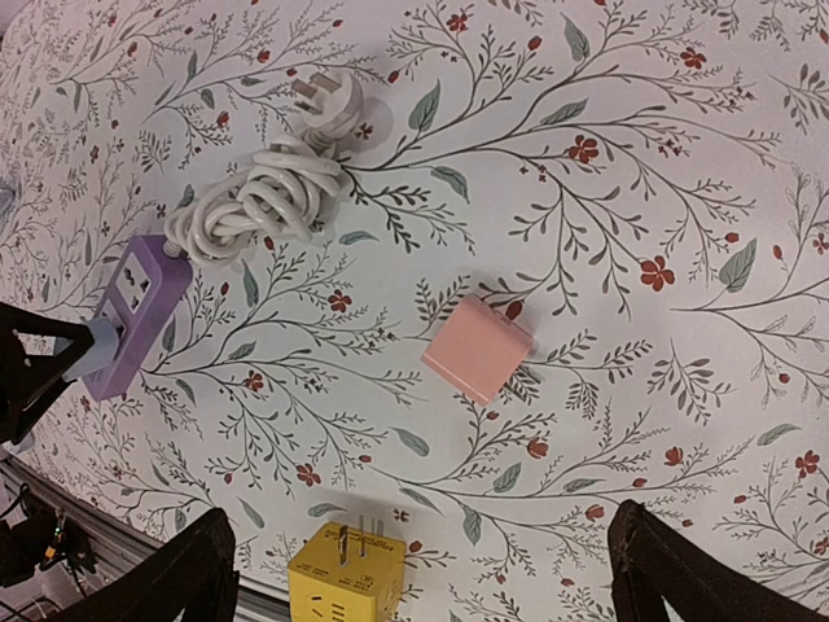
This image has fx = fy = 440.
**Question:** If this photo were rotated 90 degrees counterclockwise, would the pink plug at x=479, y=346 be above or below the purple power strip at x=145, y=290?
**Answer:** above

**Question:** If the gripper swept sideways toward the purple power strip at x=145, y=290, which of its sides, left or right, would the gripper reach first, as seen from the camera?
**Answer:** right

